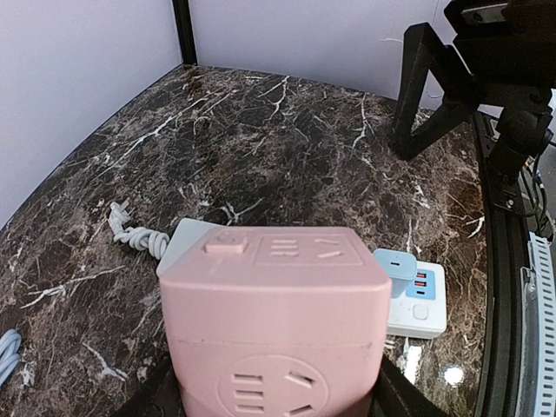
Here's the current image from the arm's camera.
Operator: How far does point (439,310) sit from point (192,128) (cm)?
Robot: 46.0 centimetres
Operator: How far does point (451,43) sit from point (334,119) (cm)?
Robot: 31.9 centimetres
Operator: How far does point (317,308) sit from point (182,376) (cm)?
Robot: 4.4 centimetres
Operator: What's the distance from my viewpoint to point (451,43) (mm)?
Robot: 472 millimetres
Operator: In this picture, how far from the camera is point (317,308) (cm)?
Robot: 6.5 centimetres
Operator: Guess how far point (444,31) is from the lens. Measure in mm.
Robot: 460 millimetres
